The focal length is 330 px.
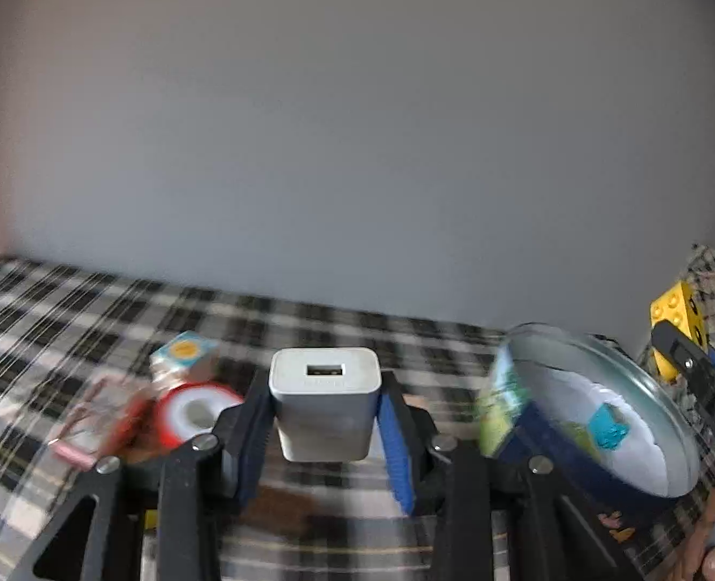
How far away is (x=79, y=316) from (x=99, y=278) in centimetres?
9.6

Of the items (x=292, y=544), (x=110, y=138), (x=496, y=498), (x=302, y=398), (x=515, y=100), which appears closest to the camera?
(x=496, y=498)

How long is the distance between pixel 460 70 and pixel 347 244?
252 millimetres

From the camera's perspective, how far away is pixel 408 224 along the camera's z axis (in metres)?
0.38

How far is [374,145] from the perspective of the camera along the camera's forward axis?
33.6cm

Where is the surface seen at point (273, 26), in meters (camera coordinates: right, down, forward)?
(-0.081, -0.286, 0.262)

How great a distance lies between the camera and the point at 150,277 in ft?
1.16

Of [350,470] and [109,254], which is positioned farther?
[109,254]

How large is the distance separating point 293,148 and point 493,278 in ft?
1.00

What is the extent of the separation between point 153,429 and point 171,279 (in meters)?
0.24

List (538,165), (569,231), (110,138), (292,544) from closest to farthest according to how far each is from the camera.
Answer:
(292,544), (110,138), (538,165), (569,231)

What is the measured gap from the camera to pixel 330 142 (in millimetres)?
328

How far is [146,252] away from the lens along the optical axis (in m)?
0.34

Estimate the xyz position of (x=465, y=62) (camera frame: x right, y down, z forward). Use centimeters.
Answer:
(13.4, -26.4, 30.2)

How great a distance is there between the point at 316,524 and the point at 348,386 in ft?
0.36

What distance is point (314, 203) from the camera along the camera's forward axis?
1.158 feet

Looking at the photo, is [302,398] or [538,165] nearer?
[302,398]

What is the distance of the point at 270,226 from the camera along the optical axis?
0.36m

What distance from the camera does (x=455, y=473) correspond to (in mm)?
66

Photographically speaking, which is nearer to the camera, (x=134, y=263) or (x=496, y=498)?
(x=496, y=498)

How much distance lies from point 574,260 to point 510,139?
0.22 m

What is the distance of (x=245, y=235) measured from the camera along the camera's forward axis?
0.35 meters

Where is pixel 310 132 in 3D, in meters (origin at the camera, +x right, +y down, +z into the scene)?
(-0.047, -0.169, 0.321)
